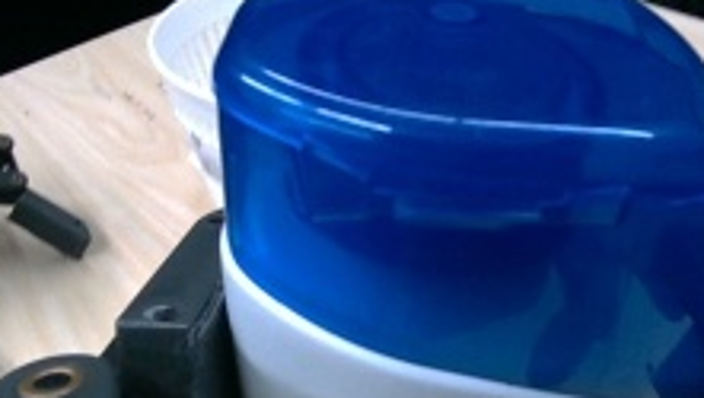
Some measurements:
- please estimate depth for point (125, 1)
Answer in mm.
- 1041 mm from the camera.
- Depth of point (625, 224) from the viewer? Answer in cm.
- Roughly 6.0 cm.
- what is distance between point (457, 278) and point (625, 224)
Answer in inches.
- Approximately 0.6 in.
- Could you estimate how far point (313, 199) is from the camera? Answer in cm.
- Around 6.3 cm.
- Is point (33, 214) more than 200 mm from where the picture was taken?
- yes
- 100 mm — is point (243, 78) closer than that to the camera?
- yes
